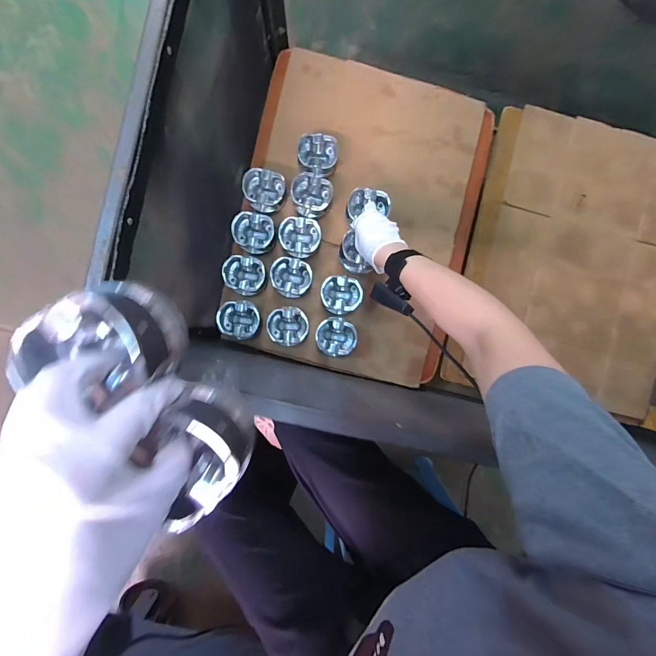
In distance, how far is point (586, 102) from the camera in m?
0.97

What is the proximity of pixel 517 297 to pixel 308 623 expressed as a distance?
0.72m

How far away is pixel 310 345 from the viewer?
0.71 metres

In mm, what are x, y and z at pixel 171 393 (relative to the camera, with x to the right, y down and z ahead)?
(-103, 43, 209)

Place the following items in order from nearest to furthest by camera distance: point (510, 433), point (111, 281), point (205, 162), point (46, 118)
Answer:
1. point (510, 433)
2. point (111, 281)
3. point (205, 162)
4. point (46, 118)

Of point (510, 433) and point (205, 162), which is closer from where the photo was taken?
point (510, 433)

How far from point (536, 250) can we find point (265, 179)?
2.016 feet

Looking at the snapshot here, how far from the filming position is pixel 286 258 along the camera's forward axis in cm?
65.6

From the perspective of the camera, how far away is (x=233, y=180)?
2.209ft

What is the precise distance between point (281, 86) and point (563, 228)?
713mm

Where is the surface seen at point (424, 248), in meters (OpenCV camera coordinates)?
(0.221, -0.182, 0.725)

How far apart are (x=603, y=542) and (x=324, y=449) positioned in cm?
36.0

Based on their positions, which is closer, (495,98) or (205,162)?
(205,162)

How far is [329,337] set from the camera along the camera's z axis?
2.278ft

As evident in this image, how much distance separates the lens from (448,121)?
701 mm

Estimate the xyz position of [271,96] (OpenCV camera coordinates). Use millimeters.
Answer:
(-126, -512, 700)

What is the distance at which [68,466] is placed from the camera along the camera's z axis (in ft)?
0.46

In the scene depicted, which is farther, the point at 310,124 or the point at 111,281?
the point at 310,124

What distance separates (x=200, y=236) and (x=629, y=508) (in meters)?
0.64

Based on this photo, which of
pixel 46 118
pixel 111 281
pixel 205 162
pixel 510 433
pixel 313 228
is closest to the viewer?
pixel 510 433

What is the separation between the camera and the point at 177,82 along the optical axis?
403mm

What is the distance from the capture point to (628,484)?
0.19 metres

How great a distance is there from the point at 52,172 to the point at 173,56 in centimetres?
90.0
